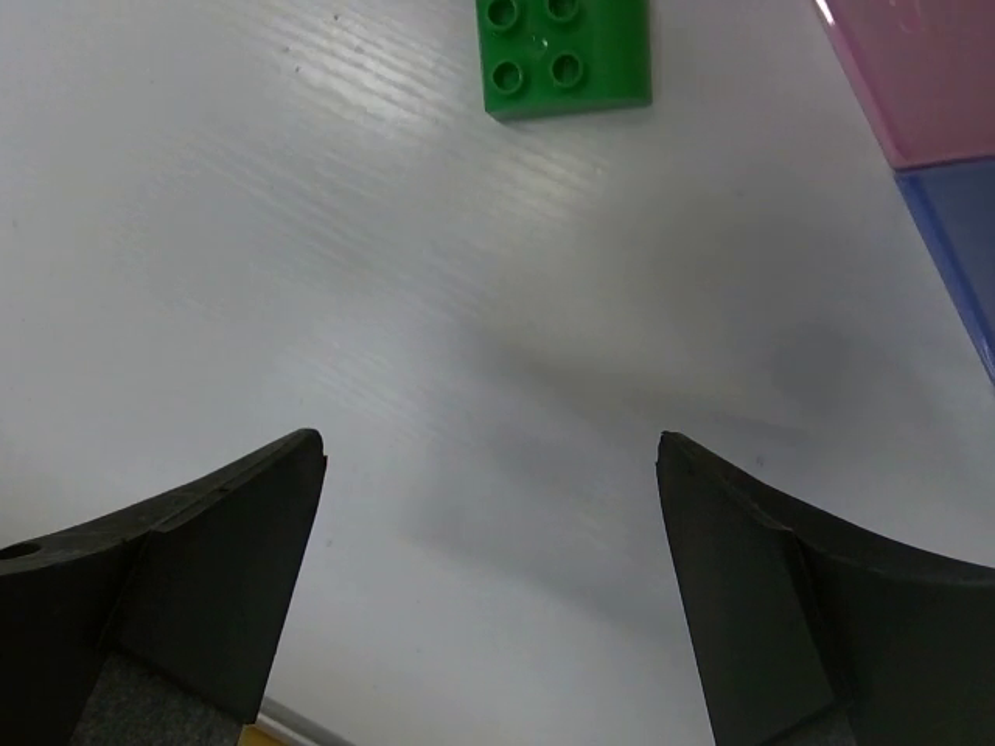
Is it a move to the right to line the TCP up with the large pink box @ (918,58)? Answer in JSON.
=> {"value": true}
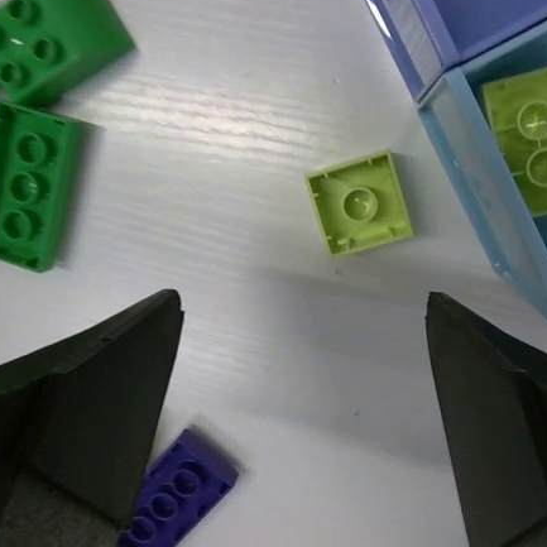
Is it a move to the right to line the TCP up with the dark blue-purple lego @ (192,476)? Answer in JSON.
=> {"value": false}
